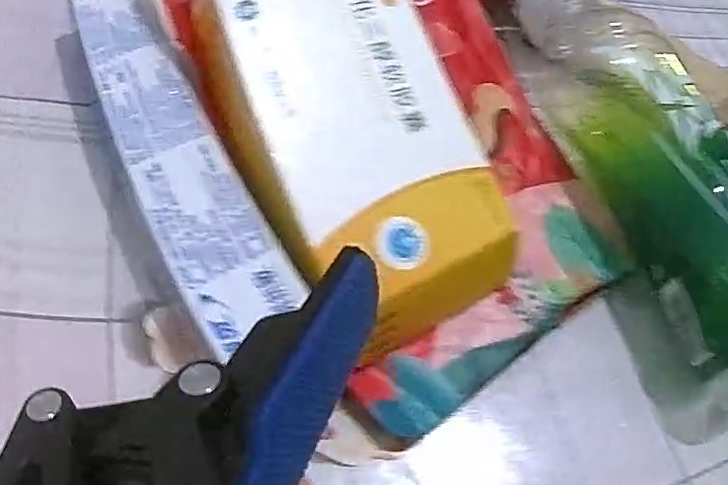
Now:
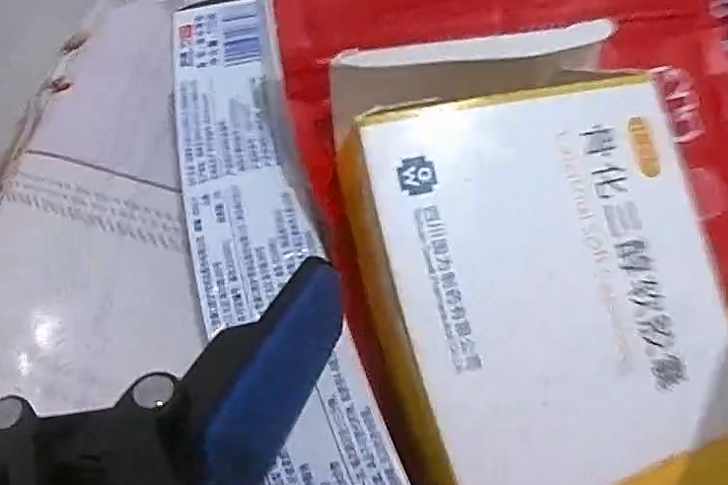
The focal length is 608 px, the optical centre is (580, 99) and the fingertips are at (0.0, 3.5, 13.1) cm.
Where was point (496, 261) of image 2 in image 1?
[298, 55]
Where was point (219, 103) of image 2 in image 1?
[108, 14]
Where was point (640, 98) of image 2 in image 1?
out of view
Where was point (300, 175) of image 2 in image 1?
[171, 43]
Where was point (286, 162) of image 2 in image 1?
[160, 40]
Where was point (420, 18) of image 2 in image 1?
out of view
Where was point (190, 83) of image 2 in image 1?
[86, 6]
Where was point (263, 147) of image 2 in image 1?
[143, 35]
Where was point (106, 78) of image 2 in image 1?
[2, 36]
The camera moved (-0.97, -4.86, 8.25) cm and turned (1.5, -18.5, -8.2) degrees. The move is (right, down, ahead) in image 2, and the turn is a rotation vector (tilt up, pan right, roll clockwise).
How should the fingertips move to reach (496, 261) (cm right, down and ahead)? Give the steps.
In image 1: (298, 55)
Lens distortion: large, but it has little effect on this depth
Without the rotation = (298, 55) rotated by (-1.5, 18.5, 8.2) degrees = (519, 51)
Parallax in y = 51 - 261 = -210 px
Pixels from centre = 51 - 99 = -48 px
Depth = (focal length * move down - pixels from centre * move ahead) / parallax = (608 * (-4.86) - (-48) * 8.25) / (-210) = (-2954.88 - (-396)) / (-210) = -2558.88 / (-210) = 12.2 cm
Right of the camera = (x - centre x) * depth / focal length = (496 - 580) * 12.2 / 608 = -1.7 cm
Down from the camera = (y - centre y) * depth / focal length = (261 - 99) * 12.2 / 608 = 3.3 cm
From the fingertips = (right, down, depth) - fingertips = (-1.7, 3.3, 12.2) - (0.0, 3.5, 13.1) = (-1.7, -0.2, -0.9) cm
Between the fingers? yes
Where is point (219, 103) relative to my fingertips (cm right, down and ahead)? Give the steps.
In image 1: (108, 14)
Lens distortion: too large to triangulate
Estimated depth ≈ 14.5 cm
Right of the camera ≈ -9.9 cm
Down from the camera ≈ 0.1 cm
From the fingertips = (right, down, depth) - fingertips = (-9.9, 0.1, 14.5) - (0.0, 3.5, 13.1) = (-9.9, -3.4, 1.4) cm
Between the fingers? no
